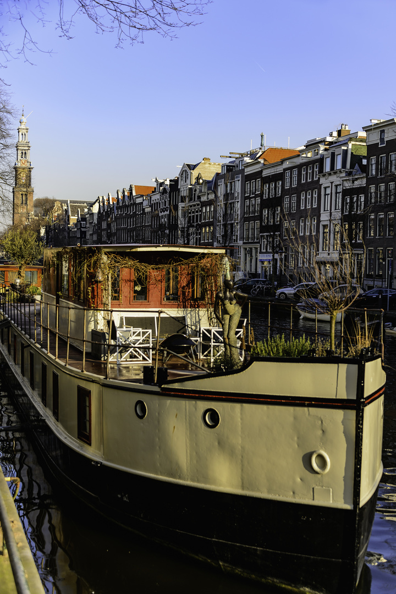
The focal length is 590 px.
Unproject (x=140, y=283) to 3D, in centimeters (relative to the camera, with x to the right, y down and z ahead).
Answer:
(-108, -25, 1109)

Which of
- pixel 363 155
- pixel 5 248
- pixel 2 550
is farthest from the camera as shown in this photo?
pixel 363 155

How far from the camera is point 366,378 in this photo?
21.4 ft

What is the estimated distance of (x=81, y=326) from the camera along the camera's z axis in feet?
37.1

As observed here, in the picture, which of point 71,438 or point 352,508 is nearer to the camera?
point 352,508

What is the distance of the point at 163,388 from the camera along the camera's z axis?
751 centimetres

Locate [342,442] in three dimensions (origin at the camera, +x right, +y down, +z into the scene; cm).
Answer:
(160, 161, 652)

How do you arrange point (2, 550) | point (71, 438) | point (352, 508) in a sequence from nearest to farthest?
1. point (2, 550)
2. point (352, 508)
3. point (71, 438)

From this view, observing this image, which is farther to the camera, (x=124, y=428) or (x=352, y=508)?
(x=124, y=428)

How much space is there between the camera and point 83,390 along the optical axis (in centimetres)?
902

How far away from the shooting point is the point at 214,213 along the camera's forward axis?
225 feet

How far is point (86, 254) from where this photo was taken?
10953mm

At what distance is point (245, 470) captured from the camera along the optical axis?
6949 millimetres

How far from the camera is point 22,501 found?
33.4ft

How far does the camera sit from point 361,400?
6.43 metres

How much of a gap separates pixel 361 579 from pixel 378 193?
38.6 meters

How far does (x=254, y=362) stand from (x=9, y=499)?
322 centimetres

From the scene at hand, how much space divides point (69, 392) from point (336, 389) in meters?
4.94

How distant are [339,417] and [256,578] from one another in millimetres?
2249

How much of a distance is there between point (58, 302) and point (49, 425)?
3317 mm

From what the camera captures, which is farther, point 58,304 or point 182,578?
point 58,304

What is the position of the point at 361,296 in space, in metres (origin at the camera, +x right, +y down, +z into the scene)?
(9.41, -0.02, 33.91)

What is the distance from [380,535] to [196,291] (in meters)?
5.30
